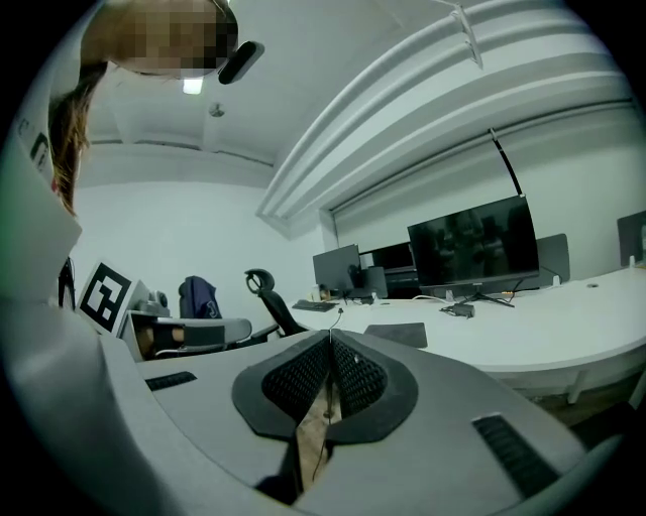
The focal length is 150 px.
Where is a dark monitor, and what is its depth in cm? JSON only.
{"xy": [337, 269], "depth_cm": 127.9}
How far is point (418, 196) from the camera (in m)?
1.052
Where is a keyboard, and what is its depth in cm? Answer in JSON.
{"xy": [301, 305], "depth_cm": 123.9}
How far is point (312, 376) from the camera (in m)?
0.081
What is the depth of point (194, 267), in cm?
139.5
